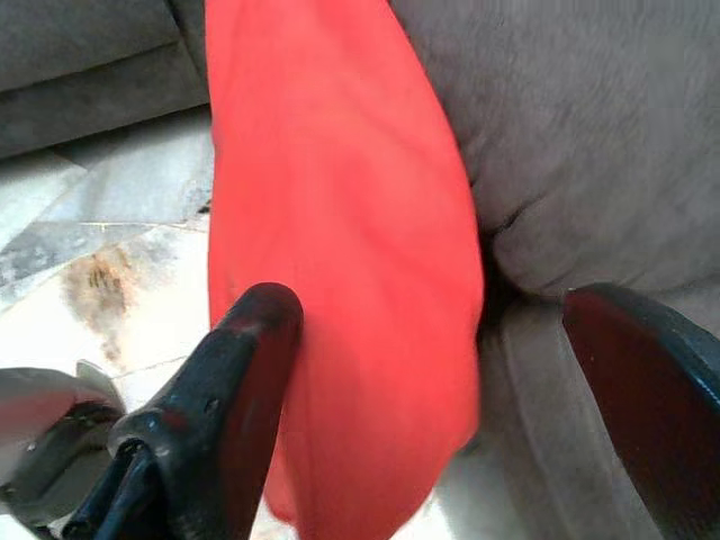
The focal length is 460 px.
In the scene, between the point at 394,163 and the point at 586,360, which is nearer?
the point at 586,360

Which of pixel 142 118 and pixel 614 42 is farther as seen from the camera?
pixel 142 118

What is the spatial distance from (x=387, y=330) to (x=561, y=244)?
0.356 feet

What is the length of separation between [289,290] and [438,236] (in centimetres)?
7.6

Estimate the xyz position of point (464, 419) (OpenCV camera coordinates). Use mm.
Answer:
(27, 40, 119)

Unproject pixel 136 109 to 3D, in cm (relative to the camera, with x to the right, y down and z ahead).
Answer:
(-41.9, -29.3, 85.2)

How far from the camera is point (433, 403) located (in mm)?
111

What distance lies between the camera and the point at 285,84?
0.191 metres

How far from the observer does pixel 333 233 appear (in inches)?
5.13

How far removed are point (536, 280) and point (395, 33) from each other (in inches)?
4.99

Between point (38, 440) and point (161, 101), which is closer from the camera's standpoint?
point (38, 440)

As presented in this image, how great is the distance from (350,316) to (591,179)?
4.60 inches

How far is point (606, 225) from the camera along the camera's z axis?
0.587ft

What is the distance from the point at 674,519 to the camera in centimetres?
7.0

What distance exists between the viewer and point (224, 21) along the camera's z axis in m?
0.276

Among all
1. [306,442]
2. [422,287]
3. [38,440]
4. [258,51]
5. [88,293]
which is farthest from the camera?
[88,293]

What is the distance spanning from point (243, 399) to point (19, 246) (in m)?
1.011

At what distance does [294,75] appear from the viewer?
7.61 inches

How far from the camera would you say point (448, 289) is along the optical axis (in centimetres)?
14.1

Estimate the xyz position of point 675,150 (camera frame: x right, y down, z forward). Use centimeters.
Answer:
(11.6, -4.3, 16.7)

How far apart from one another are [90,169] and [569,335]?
1.062 metres

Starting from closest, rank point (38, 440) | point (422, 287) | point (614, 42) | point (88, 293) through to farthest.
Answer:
1. point (422, 287)
2. point (614, 42)
3. point (38, 440)
4. point (88, 293)

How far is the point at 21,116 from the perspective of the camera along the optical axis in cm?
81.2
